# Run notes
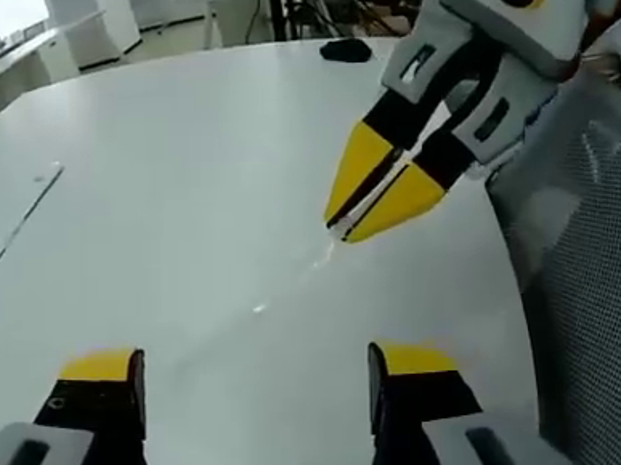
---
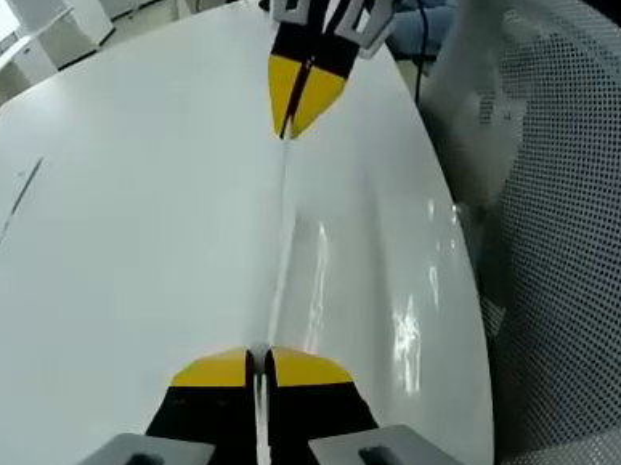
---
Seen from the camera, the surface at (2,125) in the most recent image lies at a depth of 63 centimetres.
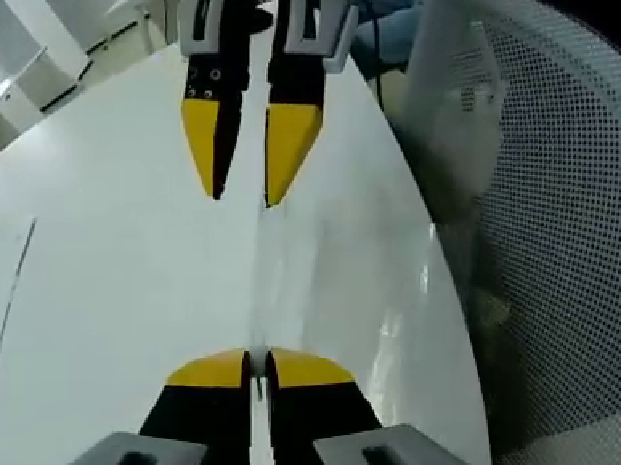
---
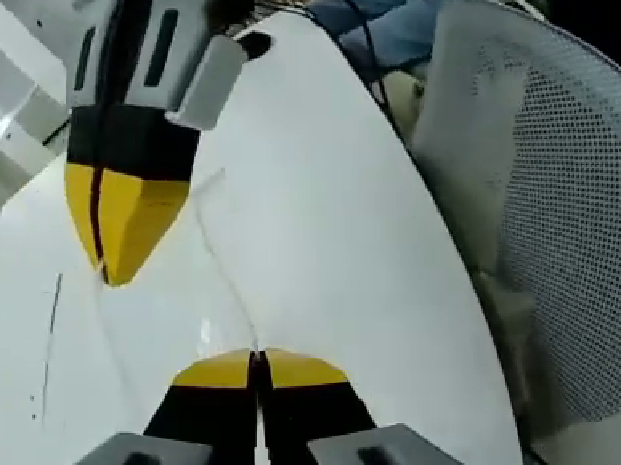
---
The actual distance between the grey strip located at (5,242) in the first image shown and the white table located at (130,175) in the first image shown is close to 21 centimetres.
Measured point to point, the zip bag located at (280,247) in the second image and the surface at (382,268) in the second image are 8 centimetres apart.
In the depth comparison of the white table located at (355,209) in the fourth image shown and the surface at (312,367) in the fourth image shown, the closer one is the surface at (312,367) in the fourth image shown.
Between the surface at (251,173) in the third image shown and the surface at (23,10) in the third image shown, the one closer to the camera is the surface at (251,173) in the third image shown.
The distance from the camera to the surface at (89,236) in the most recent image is 11 centimetres.
